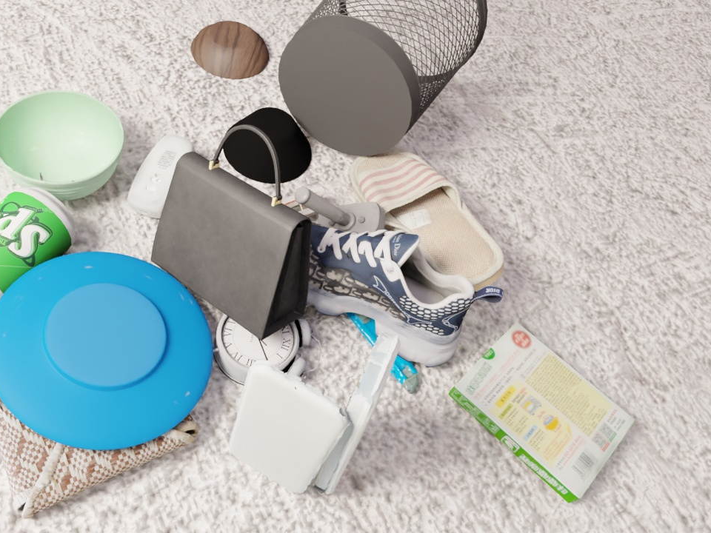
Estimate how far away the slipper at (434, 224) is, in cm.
84.6
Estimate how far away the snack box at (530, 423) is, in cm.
76.6
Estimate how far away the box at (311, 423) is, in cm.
63.1
